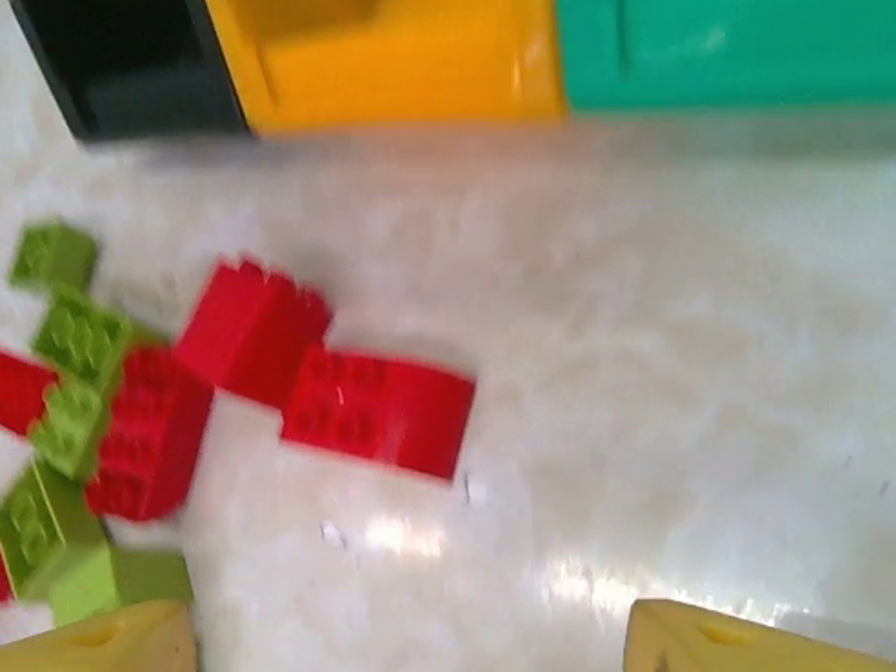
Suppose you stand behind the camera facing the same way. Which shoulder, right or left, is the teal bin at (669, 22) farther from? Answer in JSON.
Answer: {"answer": "left"}
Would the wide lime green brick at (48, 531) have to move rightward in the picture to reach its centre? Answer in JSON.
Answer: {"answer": "yes"}
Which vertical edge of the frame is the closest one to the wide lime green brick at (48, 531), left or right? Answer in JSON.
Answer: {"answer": "left"}
